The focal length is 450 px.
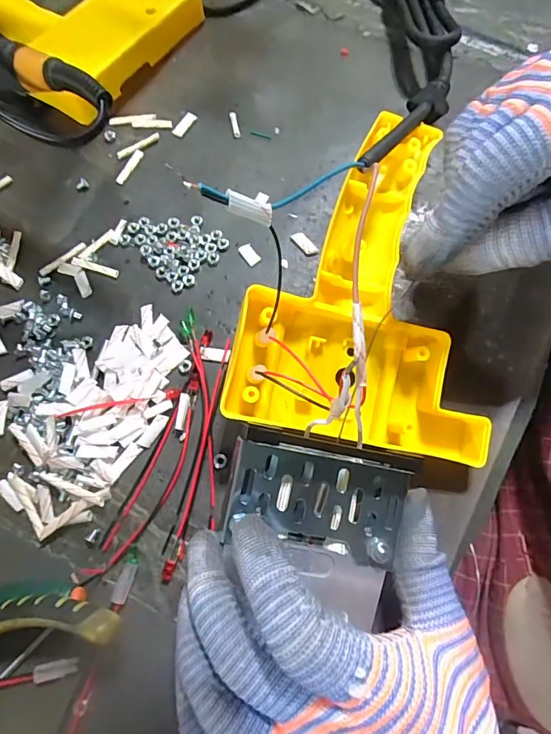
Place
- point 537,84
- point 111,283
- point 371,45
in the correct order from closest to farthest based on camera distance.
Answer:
point 537,84 < point 111,283 < point 371,45

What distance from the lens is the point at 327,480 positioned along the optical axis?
0.195 meters

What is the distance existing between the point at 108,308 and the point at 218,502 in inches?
5.13

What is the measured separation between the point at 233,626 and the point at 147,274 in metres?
0.195

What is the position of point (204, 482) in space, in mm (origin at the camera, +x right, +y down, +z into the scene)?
(-37, 60, 234)

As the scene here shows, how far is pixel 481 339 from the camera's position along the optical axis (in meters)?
0.249

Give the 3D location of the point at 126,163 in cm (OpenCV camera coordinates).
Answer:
(-9.8, -13.3, 29.3)

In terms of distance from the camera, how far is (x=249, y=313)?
21.8 cm

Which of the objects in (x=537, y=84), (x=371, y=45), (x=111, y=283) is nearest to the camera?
(x=537, y=84)

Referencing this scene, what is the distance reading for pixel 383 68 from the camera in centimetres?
30.6

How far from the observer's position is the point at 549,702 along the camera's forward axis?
288mm

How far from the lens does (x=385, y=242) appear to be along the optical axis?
0.219m

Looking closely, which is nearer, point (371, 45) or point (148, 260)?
point (148, 260)

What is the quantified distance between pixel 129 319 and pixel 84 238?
67 mm

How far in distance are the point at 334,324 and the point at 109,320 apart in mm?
133

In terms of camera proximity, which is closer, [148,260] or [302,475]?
[302,475]

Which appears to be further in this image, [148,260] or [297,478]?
[148,260]

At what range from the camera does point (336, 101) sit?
0.985 ft

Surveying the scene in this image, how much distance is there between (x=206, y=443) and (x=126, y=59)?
0.262 meters

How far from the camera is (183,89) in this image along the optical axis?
0.311 meters

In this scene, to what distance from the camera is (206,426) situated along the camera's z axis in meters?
0.239

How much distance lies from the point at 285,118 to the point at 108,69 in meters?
0.120

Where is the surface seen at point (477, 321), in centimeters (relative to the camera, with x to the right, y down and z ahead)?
(11.3, -2.6, 25.2)
